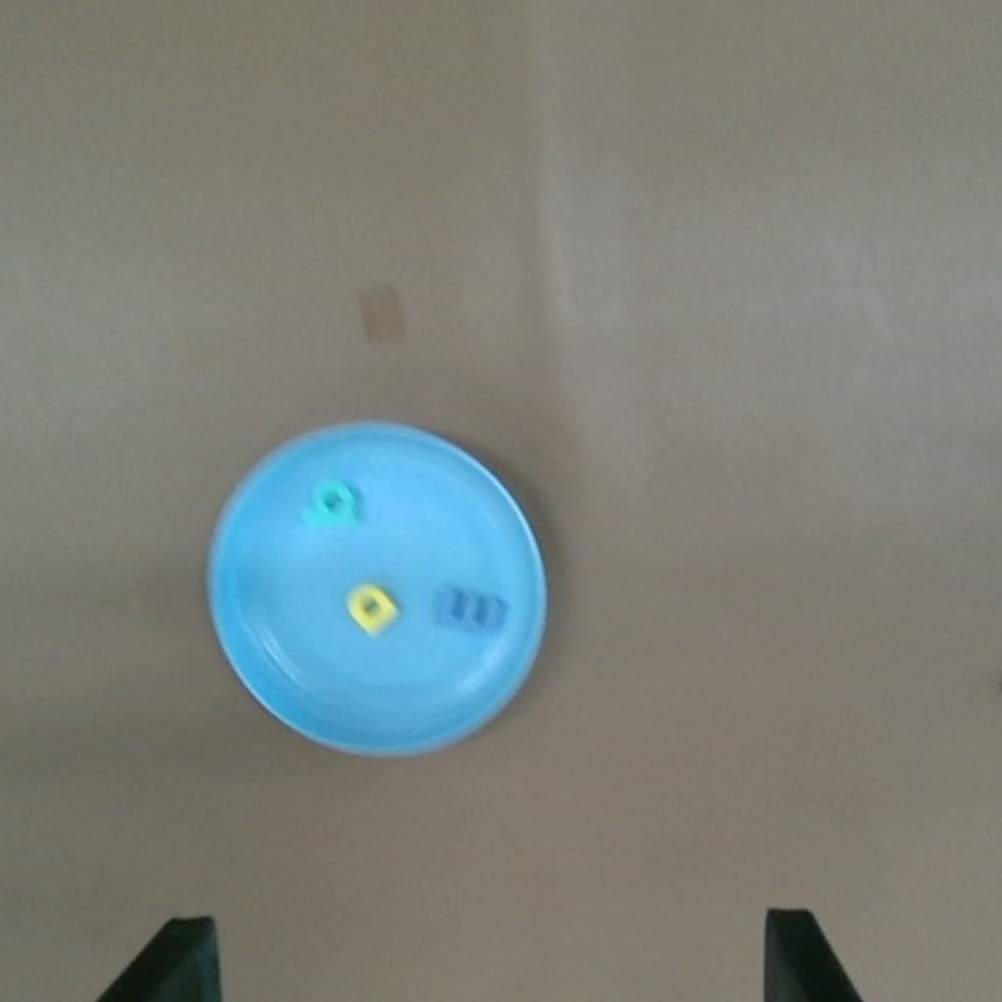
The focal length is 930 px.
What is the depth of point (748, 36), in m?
0.52
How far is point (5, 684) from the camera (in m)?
0.58
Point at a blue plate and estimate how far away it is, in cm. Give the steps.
Location: (374, 565)
Endpoints: (210, 589), (543, 589)
Span in pixels = 543 - 210 = 333 px
Actual span ≈ 19.7 cm
Distance from the camera = focal length × actual span / span in pixels = 930 × 19.7 / 333 = 55.0 cm
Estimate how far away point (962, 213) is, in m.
0.53
